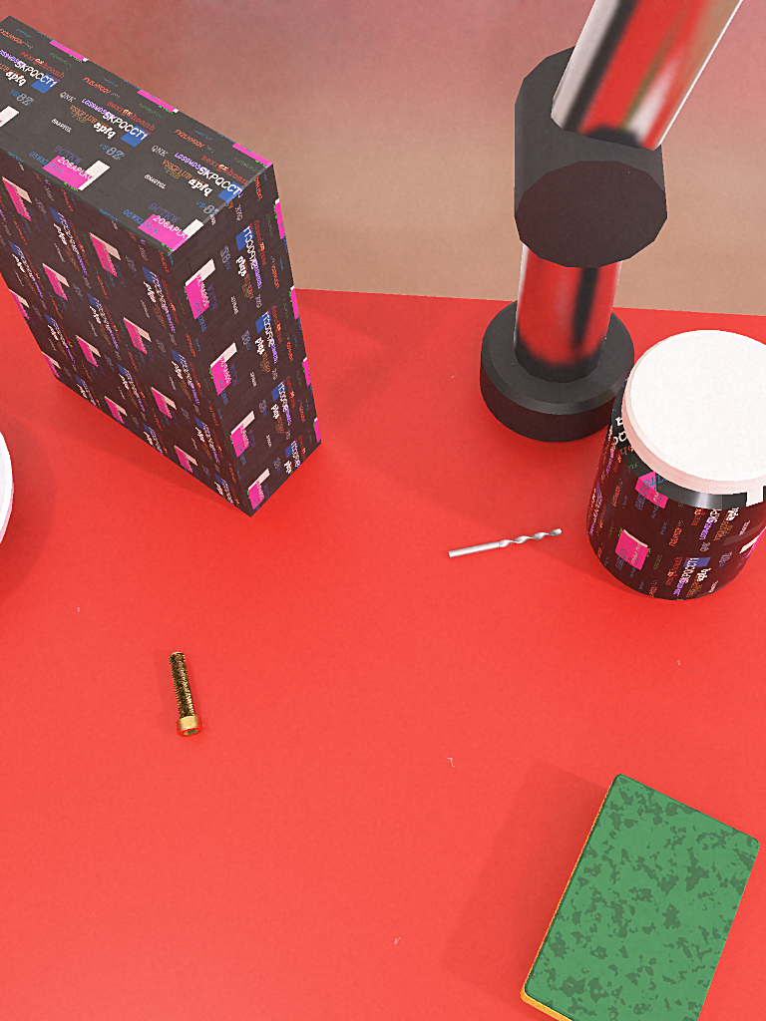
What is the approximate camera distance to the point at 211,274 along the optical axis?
429 mm

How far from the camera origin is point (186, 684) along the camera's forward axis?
1.725ft

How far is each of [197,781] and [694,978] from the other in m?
0.234

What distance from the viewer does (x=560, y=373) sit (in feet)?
1.846

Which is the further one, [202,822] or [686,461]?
[202,822]

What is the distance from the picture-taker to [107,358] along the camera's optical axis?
0.538m

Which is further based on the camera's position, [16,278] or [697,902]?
[16,278]

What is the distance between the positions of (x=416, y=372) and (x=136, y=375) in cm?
16.8

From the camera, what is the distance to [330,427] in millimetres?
604

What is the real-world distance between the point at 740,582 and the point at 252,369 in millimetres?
266

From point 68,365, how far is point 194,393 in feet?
0.444

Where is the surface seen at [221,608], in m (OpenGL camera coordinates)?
(-0.082, -0.050, -0.554)

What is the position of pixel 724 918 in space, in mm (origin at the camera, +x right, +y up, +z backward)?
(140, -167, -443)

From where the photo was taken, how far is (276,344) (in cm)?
50.0

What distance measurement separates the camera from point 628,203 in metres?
0.442

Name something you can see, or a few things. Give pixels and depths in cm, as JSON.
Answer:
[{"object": "box", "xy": [153, 268], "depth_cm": 41.8}, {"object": "bolt", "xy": [184, 698], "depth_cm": 52.1}]

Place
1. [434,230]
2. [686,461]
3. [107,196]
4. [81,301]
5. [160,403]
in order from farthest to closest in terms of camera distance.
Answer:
[434,230] > [160,403] > [81,301] > [686,461] > [107,196]

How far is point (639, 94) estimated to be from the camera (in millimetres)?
406
